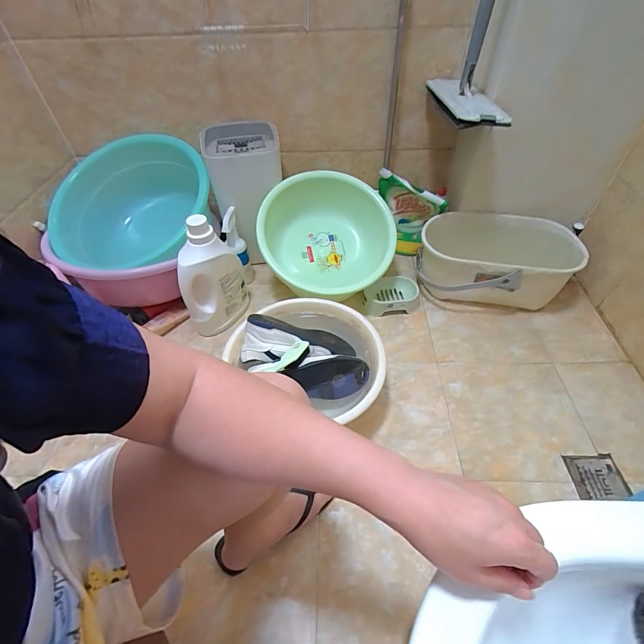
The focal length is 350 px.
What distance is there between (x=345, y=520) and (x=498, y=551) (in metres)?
0.478

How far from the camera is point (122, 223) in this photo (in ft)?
3.246

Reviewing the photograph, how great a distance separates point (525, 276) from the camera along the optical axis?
0.876 metres

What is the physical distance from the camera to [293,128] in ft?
3.488

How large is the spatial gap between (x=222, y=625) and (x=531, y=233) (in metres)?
1.052

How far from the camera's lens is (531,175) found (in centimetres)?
94.8

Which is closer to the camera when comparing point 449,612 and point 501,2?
point 449,612

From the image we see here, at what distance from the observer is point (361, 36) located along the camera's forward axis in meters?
0.850

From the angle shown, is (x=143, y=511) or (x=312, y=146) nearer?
(x=143, y=511)

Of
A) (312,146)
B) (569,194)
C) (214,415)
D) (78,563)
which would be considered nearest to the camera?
(214,415)

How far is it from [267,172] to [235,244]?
0.217 metres

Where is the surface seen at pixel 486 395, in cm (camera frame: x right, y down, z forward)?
(38.7, 17.2, 83.2)

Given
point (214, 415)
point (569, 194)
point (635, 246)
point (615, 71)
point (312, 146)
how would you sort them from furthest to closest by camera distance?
point (312, 146), point (569, 194), point (635, 246), point (615, 71), point (214, 415)

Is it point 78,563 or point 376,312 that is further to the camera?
point 376,312

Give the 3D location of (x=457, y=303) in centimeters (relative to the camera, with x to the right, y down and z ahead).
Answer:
(38.9, -5.4, 101.6)

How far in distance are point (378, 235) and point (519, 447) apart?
2.092ft

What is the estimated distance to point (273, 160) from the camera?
2.985 feet

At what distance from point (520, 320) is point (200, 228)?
2.817 feet

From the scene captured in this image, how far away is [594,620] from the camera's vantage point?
373 mm

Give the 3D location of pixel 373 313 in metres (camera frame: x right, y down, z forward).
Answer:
(0.147, -0.025, 1.011)

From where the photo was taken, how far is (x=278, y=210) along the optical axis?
1025 millimetres

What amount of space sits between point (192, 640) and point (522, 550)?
0.589m

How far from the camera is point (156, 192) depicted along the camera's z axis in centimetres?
103.5
